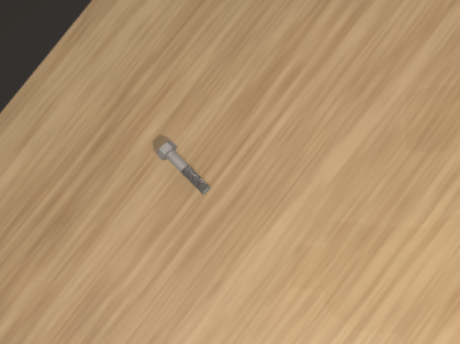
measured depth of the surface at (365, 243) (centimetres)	36.0
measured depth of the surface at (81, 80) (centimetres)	39.5
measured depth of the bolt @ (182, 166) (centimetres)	36.7
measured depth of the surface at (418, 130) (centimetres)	37.6
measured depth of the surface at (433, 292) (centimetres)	35.2
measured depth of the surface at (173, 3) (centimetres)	40.6
